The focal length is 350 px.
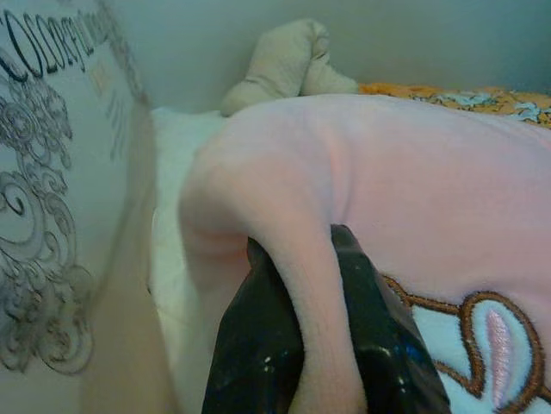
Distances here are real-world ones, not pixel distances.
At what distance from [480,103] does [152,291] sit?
1.263 meters

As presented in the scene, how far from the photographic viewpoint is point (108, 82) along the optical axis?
65.3 centimetres

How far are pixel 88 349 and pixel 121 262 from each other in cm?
15.4

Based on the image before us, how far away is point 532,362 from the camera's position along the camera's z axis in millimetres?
89

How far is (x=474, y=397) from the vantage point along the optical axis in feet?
0.268

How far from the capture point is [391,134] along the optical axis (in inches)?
5.10

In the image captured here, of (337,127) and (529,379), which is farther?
(337,127)

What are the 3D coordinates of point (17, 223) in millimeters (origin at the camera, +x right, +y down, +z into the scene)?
(-167, 10, 225)

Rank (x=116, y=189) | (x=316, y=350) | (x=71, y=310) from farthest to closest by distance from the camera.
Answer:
(x=116, y=189), (x=71, y=310), (x=316, y=350)

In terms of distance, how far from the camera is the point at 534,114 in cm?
112.1

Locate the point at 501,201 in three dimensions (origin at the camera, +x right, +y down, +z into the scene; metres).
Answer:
(0.072, -0.002, 0.113)

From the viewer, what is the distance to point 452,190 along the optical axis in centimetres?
11.5

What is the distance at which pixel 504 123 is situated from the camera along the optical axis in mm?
147

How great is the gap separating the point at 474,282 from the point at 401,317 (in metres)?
0.051

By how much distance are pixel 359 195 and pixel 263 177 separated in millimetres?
49

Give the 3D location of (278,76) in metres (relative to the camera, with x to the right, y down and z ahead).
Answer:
(0.001, -0.406, 1.088)

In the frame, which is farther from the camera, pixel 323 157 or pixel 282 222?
pixel 323 157

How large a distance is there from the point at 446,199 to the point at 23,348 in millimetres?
223

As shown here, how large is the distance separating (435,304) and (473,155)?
5.7cm

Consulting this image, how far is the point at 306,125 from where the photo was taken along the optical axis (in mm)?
124

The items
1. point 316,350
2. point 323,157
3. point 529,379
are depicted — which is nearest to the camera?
point 316,350

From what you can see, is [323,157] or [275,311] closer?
[275,311]

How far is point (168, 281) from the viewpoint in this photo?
0.469 meters
